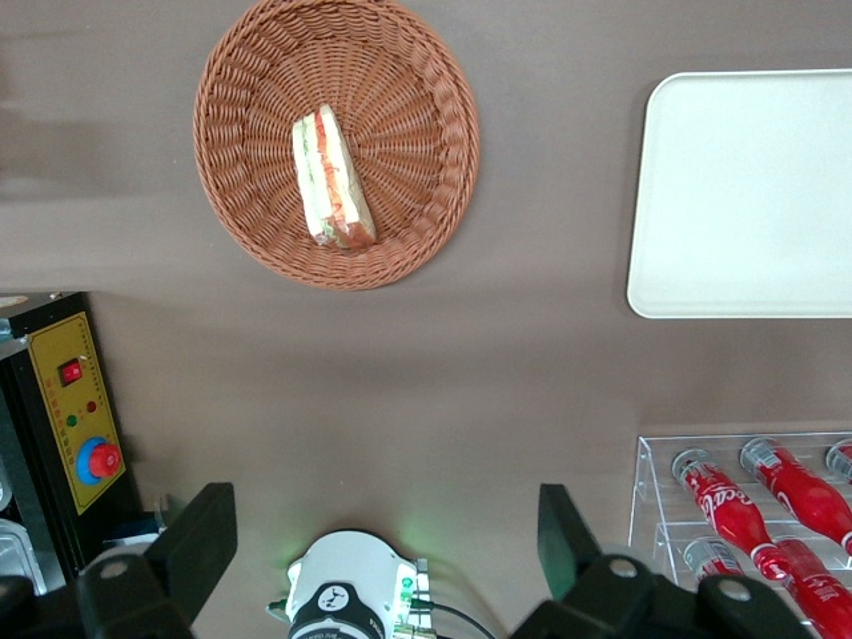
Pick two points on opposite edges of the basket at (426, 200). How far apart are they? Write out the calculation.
True span ≈ 28.8 cm
Edge pixels: (195, 145), (478, 145)
Apparent span = 478 - 195 = 283 px
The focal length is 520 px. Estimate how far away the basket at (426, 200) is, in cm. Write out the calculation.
Depth = focal length * true span / apparent span = 520 * 28.8 / 283 = 52.9 cm
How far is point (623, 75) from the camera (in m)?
0.533
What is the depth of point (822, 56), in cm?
52.0
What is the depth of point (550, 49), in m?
0.529
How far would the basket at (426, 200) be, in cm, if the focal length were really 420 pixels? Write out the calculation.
Depth = focal length * true span / apparent span = 420 * 28.8 / 283 = 42.7 cm
